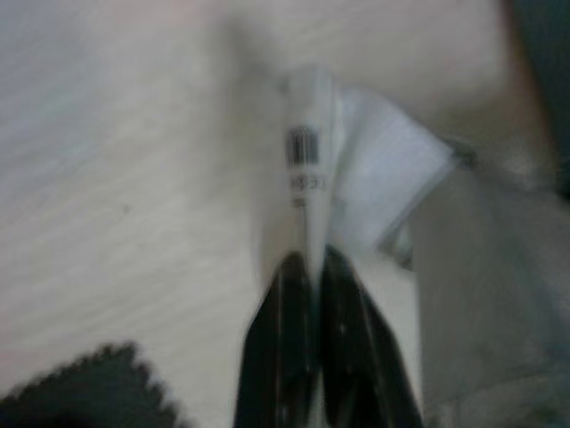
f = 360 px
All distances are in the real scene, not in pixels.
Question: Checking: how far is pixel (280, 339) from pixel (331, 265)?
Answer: Approx. 23 millimetres.

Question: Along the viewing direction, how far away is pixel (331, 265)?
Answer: Approx. 84 millimetres.

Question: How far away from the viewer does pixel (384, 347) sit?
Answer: Approx. 68 millimetres.

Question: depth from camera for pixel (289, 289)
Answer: Approx. 77 millimetres.

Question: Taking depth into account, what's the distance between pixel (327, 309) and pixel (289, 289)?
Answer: Approx. 9 millimetres.

